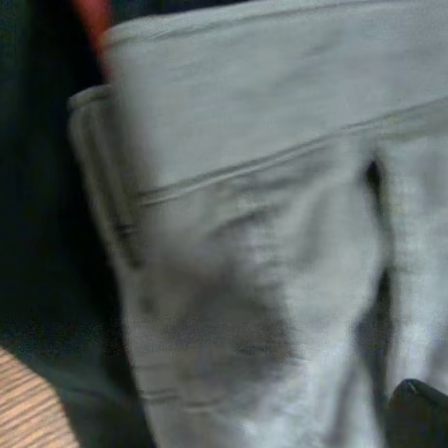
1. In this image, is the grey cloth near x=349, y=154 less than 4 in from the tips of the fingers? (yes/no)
Yes
